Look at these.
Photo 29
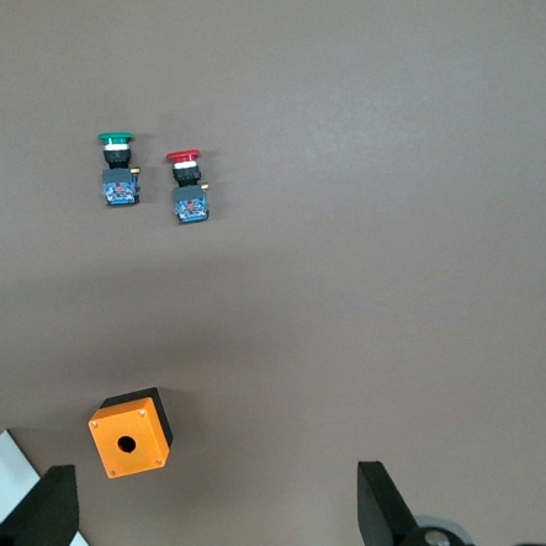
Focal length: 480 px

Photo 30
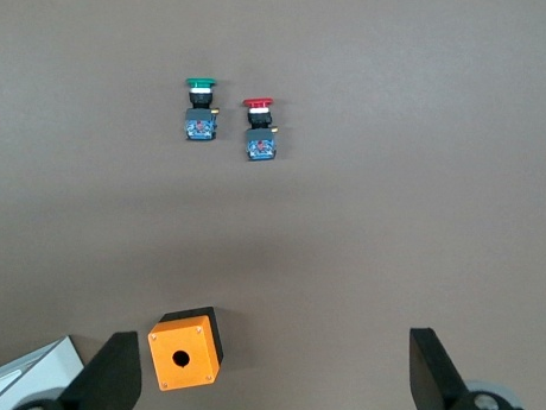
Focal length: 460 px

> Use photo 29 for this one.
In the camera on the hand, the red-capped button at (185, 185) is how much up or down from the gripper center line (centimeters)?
Estimate: 14.2 centimetres up.
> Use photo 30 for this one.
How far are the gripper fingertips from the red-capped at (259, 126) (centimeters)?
It measures 44.6 centimetres.
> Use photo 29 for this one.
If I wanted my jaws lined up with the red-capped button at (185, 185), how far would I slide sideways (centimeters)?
5.7 centimetres to the left or so.
